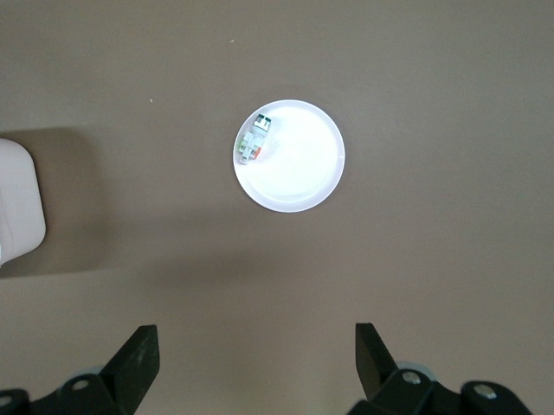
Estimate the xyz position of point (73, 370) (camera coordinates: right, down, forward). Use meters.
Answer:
(-0.396, 0.311, 0.637)

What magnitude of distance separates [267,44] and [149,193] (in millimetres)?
322

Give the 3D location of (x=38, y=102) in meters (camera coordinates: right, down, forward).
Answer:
(-0.412, -0.182, 0.568)

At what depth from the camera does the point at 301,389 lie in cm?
63.3

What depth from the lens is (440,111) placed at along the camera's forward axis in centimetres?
55.4

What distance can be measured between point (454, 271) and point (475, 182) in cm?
16.1

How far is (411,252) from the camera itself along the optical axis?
1.935 feet

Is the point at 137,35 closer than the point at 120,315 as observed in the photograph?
Yes

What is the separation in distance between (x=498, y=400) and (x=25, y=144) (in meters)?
0.718

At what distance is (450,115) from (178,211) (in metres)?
0.491

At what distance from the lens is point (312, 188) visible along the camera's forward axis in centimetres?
57.6

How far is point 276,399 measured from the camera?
637mm

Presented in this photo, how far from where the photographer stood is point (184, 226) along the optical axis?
1.945ft

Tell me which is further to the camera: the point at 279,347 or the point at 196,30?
the point at 279,347

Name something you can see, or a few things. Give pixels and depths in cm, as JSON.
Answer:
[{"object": "plate", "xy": [302, 178], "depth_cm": 57.4}, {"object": "box", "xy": [17, 202], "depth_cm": 51.9}, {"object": "component", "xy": [254, 137], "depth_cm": 53.5}]

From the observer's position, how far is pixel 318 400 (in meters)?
0.636

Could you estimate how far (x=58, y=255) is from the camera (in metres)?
0.607
